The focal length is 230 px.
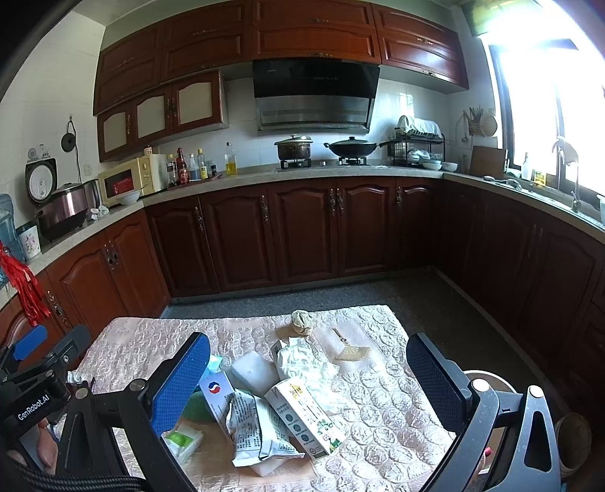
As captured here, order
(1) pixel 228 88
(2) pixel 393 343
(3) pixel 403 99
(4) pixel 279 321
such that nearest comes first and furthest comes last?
(2) pixel 393 343
(4) pixel 279 321
(1) pixel 228 88
(3) pixel 403 99

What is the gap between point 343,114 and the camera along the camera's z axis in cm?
152.5

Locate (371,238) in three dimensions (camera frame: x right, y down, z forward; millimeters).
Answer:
(446, -201, 1504)

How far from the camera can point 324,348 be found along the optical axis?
0.452 meters

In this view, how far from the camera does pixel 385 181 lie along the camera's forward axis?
1.339 metres

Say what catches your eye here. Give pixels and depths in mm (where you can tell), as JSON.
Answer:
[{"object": "quilted table", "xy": [378, 394], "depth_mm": 340}, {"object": "wrapper", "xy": [253, 428], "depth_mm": 231}, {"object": "white foam block", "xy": [255, 373], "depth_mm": 373}, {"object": "small paper fan", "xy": [350, 354], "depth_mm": 430}, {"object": "round bin", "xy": [500, 382]}, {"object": "milk carton", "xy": [304, 420], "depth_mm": 252}]

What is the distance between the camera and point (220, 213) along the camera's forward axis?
1287mm

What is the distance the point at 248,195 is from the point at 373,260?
93.3 centimetres

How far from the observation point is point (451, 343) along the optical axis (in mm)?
1050

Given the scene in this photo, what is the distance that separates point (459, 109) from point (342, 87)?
3.933ft

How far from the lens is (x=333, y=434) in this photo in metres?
0.252

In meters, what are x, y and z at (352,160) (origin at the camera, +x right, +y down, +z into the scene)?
(0.347, -0.772, 1.521)

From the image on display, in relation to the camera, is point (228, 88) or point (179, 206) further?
point (228, 88)

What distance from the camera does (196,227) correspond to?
1.298 m

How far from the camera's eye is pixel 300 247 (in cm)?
146.2

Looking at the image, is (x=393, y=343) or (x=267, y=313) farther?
(x=267, y=313)

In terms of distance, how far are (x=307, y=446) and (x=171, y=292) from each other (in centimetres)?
154.4

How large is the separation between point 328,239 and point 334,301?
0.400 m
